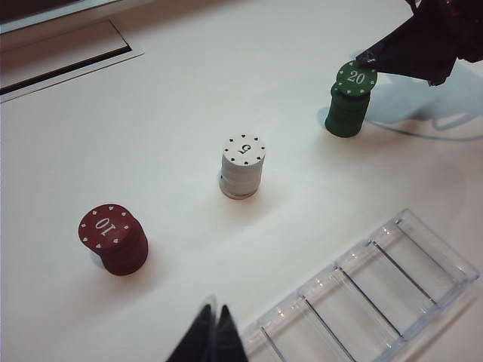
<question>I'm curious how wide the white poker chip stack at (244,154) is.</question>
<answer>It measures about 3.6 cm.</answer>
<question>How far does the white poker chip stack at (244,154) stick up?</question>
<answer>It's 5.3 cm tall.</answer>
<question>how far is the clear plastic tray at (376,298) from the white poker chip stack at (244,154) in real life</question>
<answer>approx 16.0 cm</answer>
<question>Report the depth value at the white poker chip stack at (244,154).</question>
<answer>Somewhere near 29.7 cm.</answer>
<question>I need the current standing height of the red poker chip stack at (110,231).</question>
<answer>It's 5.3 cm tall.</answer>
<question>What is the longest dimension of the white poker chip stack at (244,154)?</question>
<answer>It's 6.4 cm long.</answer>
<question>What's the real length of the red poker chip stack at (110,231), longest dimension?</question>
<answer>My estimate is 6.3 cm.</answer>
